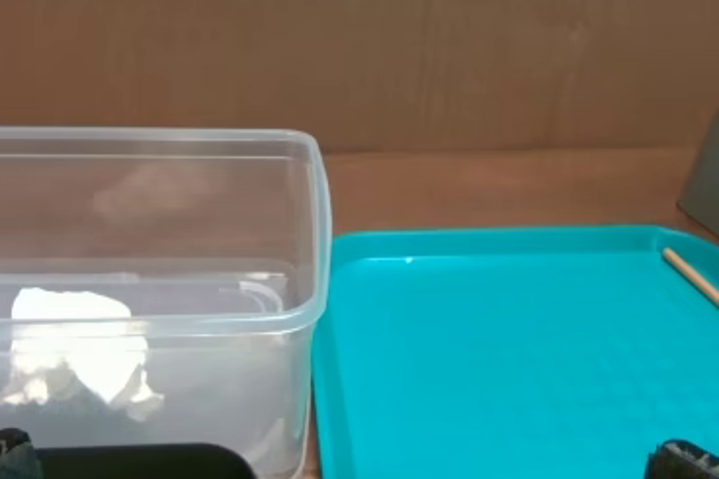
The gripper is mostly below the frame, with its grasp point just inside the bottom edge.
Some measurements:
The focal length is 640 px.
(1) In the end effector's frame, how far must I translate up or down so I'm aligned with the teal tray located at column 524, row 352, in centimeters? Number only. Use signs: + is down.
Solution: 15.0
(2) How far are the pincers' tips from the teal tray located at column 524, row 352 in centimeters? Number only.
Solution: 29.6
